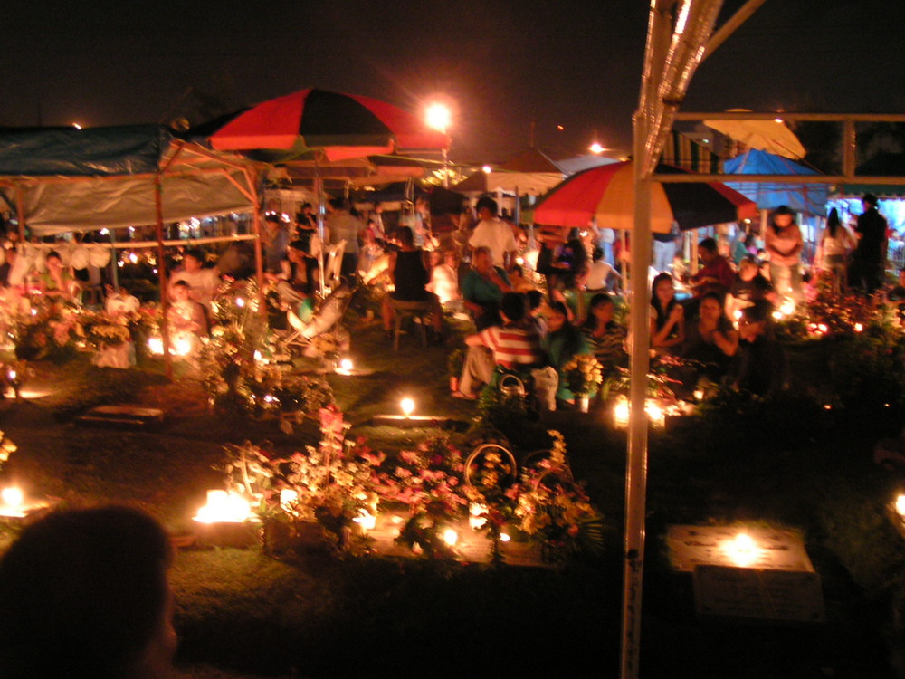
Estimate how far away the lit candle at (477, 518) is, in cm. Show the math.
Edge pixels: (478, 503), (478, 530)
Physical size ≈ 16.1 cm
Size in the image = 530 − 503 = 27 px
Focal length ≈ 830 px
Depth = focal length × physical size / size in the image = 830 × 16.1 / 27 = 494.9 cm
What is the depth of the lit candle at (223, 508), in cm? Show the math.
Edge pixels: (193, 517), (254, 515)
Physical size ≈ 39.8 cm
Size in the image = √((254 − 193)² + (517 − 515)²) = 61 px
Depth = focal length × physical size / size in the image = 830 × 39.8 / 61 = 541.5 cm
